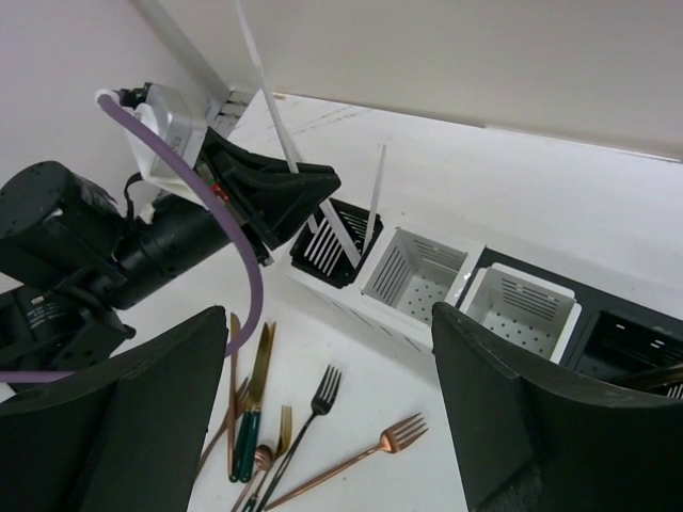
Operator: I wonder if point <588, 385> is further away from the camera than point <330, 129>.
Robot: no
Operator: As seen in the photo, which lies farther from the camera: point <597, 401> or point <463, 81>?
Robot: point <463, 81>
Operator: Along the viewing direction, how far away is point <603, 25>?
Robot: roughly 15.0 inches
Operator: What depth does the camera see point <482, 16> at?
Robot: roughly 16.9 inches
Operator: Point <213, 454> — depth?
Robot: roughly 20.8 inches
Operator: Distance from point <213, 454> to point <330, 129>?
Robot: roughly 19.7 inches
